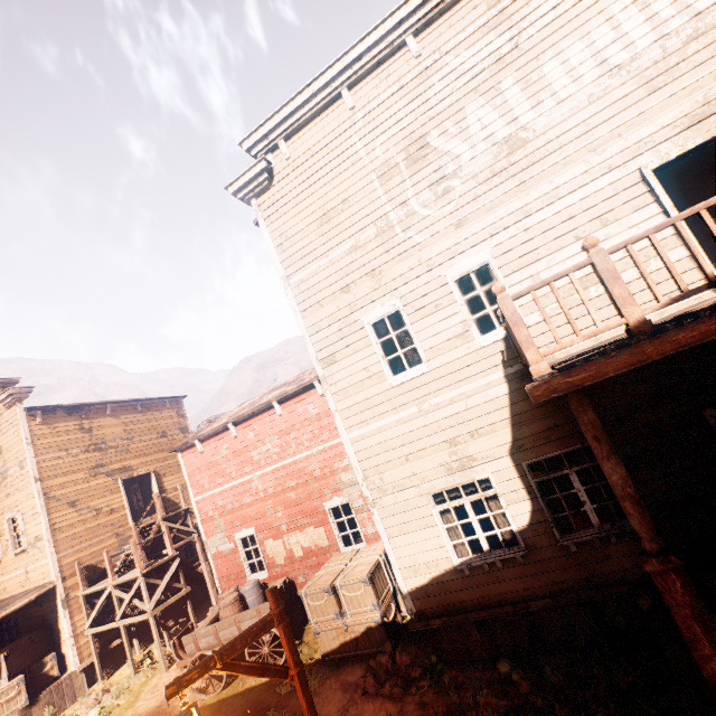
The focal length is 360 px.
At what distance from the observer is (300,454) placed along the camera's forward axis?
472 inches

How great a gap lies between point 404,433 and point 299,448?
5.47 metres

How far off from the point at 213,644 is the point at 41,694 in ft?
26.0

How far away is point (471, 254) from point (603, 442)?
14.6 feet

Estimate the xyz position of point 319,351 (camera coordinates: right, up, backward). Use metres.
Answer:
(-0.92, 0.15, -8.52)

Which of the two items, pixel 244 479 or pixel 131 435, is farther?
pixel 131 435

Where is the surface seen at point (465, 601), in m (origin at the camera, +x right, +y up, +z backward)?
(2.14, -4.81, -7.08)

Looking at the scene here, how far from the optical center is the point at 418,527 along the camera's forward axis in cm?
748

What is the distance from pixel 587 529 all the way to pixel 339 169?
898 centimetres

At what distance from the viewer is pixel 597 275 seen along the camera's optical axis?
3754 mm

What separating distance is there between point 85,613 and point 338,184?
59.5 feet

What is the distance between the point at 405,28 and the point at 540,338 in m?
7.18

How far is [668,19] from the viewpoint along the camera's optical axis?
19.9ft

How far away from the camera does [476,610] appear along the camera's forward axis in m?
6.96

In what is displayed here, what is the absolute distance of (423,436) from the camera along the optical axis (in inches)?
295

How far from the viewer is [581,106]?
21.4 feet

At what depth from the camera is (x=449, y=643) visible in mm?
7293

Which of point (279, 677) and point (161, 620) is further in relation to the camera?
point (161, 620)

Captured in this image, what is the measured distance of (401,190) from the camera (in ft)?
25.7

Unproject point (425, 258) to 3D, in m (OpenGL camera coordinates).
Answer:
(1.43, 2.09, -7.56)

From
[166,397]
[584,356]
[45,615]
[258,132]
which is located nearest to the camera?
[584,356]

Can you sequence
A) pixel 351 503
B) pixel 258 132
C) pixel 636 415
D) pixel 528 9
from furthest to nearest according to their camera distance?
1. pixel 351 503
2. pixel 258 132
3. pixel 528 9
4. pixel 636 415
